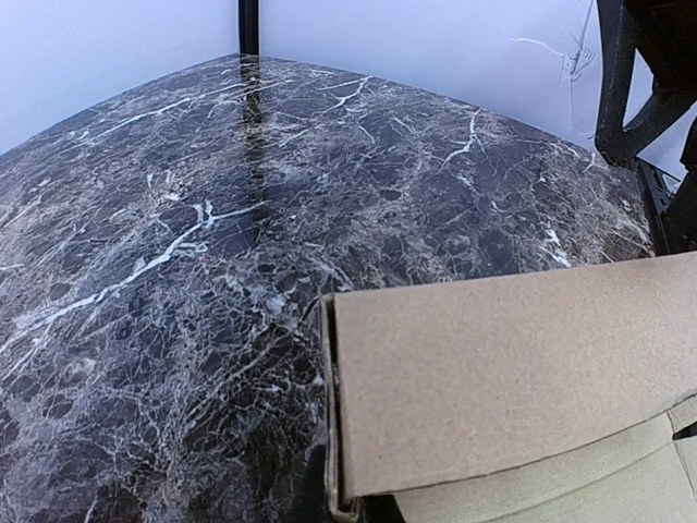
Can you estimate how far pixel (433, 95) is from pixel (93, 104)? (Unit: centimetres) 51.3
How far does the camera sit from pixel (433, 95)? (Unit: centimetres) 47.7
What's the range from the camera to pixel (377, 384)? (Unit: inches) 2.7
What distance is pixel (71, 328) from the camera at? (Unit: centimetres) 17.6
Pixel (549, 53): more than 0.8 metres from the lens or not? nope
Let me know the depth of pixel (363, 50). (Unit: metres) 0.580
